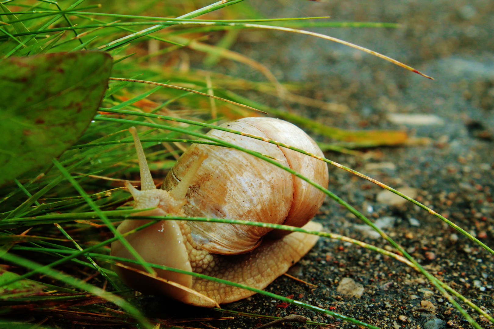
Does the camera see the green grass blade at (103,217) from a shorter distance than the cream colored shell at (250,184)?
yes
Looking at this photo, what's the depth of point (456,255)? [centimetres]
approximately 15.4 cm
Estimate depth: point (48,60). [centimetres]
approximately 10.3 cm
closer to camera: point (1,120) or point (414,228)?
point (1,120)
